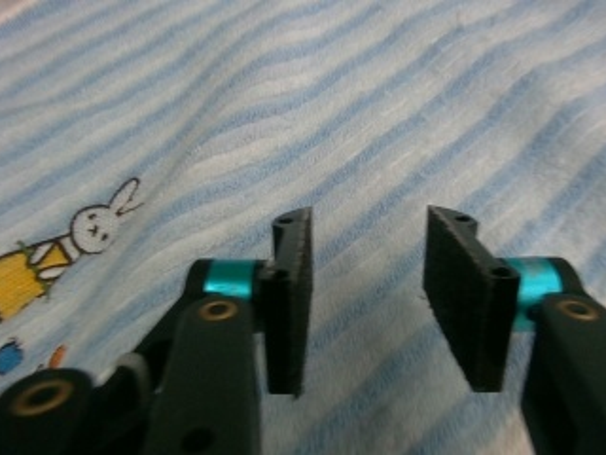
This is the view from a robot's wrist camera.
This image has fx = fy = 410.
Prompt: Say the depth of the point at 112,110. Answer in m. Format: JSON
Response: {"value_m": 0.164}

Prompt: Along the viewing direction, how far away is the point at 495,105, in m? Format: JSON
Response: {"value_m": 0.148}

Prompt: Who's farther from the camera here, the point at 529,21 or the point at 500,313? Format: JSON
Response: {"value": "point at 529,21"}

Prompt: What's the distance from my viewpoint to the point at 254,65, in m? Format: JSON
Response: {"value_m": 0.170}

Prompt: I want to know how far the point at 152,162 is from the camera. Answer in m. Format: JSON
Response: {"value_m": 0.150}

